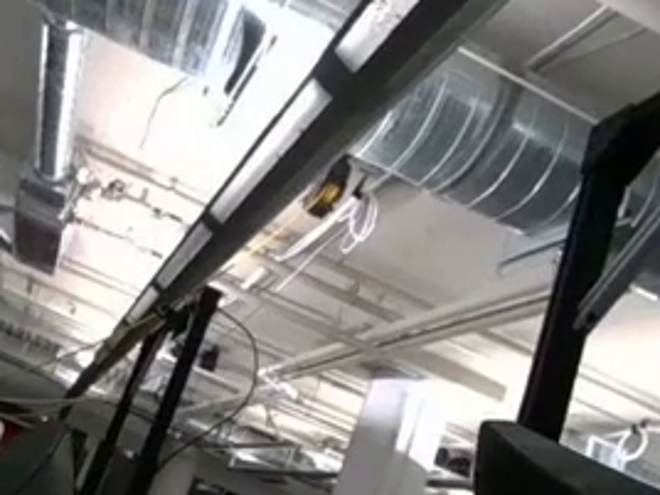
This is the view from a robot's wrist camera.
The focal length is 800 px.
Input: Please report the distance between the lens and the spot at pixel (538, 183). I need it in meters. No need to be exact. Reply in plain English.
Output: The spot at pixel (538, 183) is at a depth of 2.67m.
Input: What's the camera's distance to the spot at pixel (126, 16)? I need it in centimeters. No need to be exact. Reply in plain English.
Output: From the lens, the spot at pixel (126, 16) is about 244cm away.
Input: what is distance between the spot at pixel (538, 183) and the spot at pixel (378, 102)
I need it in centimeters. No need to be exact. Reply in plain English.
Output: The distance from the spot at pixel (538, 183) to the spot at pixel (378, 102) is 98cm.
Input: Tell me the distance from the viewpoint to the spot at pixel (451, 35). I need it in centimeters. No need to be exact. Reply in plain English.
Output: In camera coordinates, the spot at pixel (451, 35) has a depth of 160cm.
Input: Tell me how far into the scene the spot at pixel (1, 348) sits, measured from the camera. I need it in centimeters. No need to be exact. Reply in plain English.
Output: The distance from the camera to the spot at pixel (1, 348) is 549cm.
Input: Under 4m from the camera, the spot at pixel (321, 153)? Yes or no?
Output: Yes
